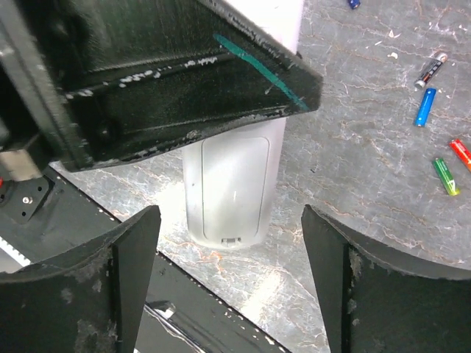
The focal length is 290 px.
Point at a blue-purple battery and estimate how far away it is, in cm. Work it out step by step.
Location: (427, 101)
Edge pixels: (419, 125), (431, 88)
Apparent size = √((431 - 419)² + (125 - 88)²) = 39 px
Real size ≈ 4.2 cm
Depth = focal length · real size / apparent size = 290 · 4.2 / 39 = 31.2 cm
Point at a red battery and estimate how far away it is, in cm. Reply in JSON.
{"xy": [457, 145], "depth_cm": 30.7}
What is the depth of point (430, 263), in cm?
7.5
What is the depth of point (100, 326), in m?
0.082
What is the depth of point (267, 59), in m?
0.090
